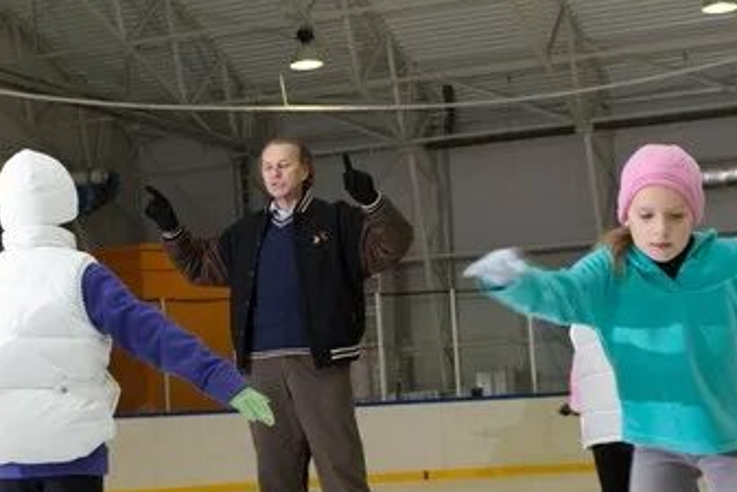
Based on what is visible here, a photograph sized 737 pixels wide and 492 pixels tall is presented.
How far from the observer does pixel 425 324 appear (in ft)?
72.7

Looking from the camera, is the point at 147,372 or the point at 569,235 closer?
the point at 147,372

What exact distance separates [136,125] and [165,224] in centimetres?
2236

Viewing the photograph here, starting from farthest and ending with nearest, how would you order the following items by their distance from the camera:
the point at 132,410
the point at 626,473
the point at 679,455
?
the point at 132,410 → the point at 626,473 → the point at 679,455

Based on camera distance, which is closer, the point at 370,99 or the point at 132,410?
the point at 132,410

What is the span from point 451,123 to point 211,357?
2451 cm

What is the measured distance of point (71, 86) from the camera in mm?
26010

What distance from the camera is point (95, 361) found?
12.1 feet

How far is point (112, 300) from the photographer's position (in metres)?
3.67

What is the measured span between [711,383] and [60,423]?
135 cm

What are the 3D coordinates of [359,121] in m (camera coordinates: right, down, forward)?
(-0.14, -2.01, 27.92)

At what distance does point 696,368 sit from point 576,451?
18493 mm

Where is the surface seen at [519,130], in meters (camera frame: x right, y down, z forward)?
(2.37, -1.83, 27.38)

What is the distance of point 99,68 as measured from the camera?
1029 inches

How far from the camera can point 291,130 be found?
28788 millimetres

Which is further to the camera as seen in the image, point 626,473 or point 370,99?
point 370,99

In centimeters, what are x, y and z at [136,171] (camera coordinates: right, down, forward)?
(-395, -126, 2933)

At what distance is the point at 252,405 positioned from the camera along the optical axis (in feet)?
11.7

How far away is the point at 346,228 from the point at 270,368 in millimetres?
584

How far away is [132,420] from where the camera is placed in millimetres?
19876

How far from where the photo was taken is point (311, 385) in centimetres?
627

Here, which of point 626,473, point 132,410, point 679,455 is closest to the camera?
point 679,455

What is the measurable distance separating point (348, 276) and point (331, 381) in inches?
15.2
